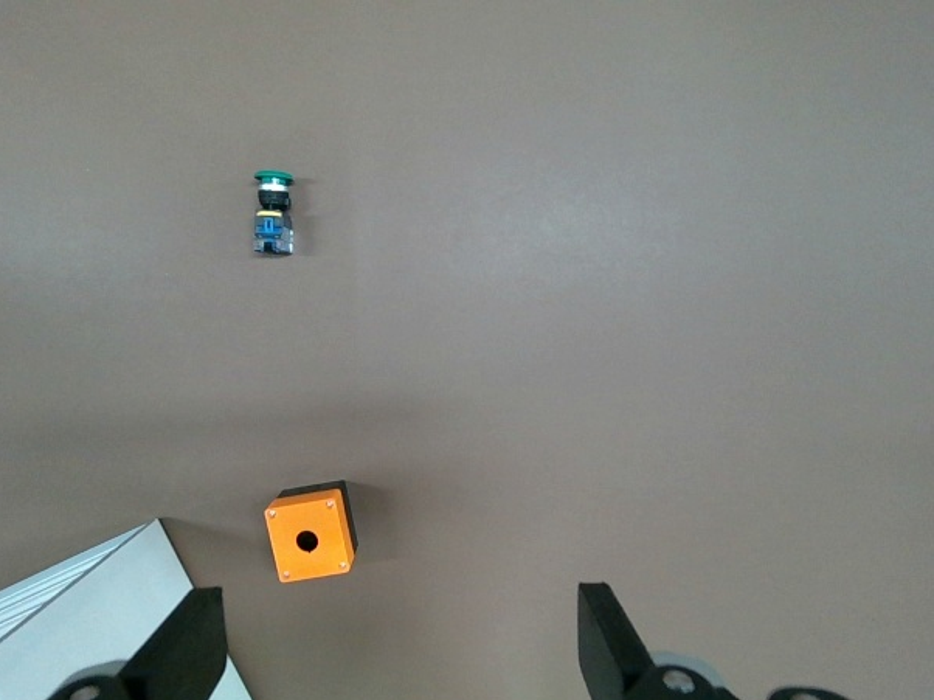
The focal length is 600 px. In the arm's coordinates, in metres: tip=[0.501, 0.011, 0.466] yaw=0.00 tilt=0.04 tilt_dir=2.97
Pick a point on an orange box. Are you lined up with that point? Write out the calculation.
Orange box: pixel (307, 520)
Going straight down, the gripper lands at: (444, 382)
Error right in the image ≈ -0.134 m
Error up in the image ≈ -0.128 m
Image right, in the arm's axes = (cos(yaw), sin(yaw)) = (cos(0.00), sin(0.00)) = (1.000, 0.000)
Image up, in the arm's axes = (-sin(yaw), cos(yaw)) = (0.000, 1.000)
Move = error right × image right + error up × image up = -0.134 × (1.000, 0.000) + (-0.128) × (0.000, 1.000) = (-0.134, -0.128) m
Goal = tip + move = (0.501, 0.011) + (-0.134, -0.128) = (0.367, -0.117) m
Distance to move = √((-0.134)² + (-0.128)²) = 0.185 m
Lined up (within 0.02 m)? 0.185 ≥ 0.02, so no
